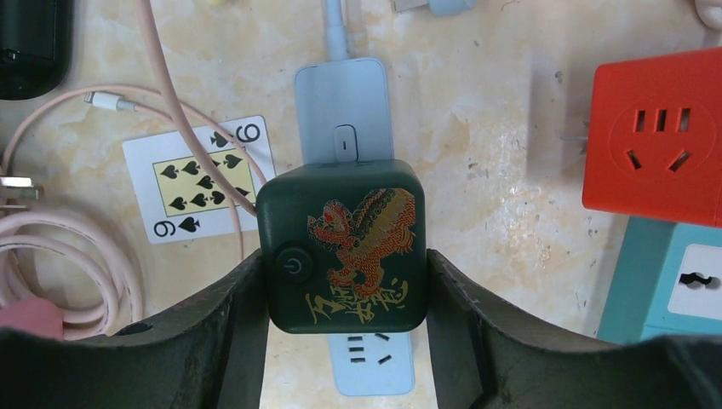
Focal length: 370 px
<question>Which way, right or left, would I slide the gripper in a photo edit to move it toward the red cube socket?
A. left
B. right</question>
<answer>B.</answer>
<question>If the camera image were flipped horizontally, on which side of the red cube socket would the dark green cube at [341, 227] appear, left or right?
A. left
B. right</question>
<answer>B.</answer>
